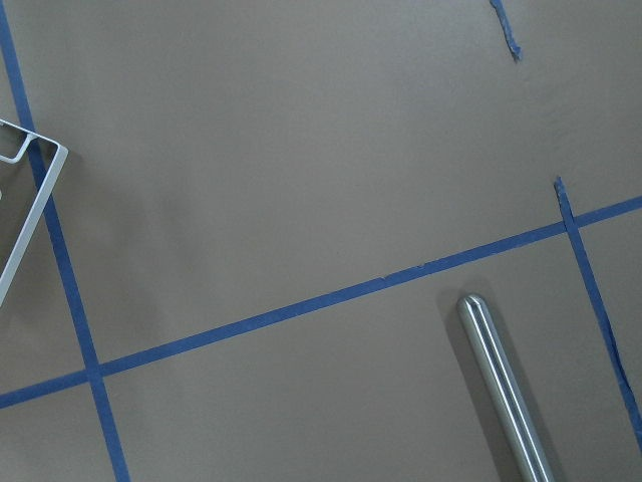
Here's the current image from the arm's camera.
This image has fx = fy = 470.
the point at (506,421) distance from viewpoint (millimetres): 362
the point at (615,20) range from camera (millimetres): 410
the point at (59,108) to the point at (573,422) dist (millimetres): 484
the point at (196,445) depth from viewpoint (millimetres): 357
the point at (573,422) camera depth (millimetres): 379
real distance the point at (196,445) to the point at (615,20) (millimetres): 504
